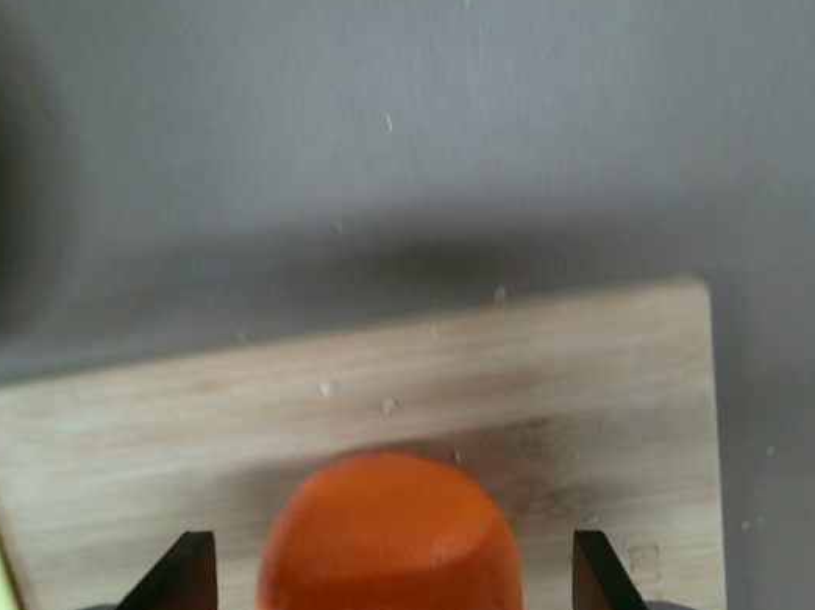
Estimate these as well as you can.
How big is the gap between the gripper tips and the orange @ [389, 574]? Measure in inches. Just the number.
0.9
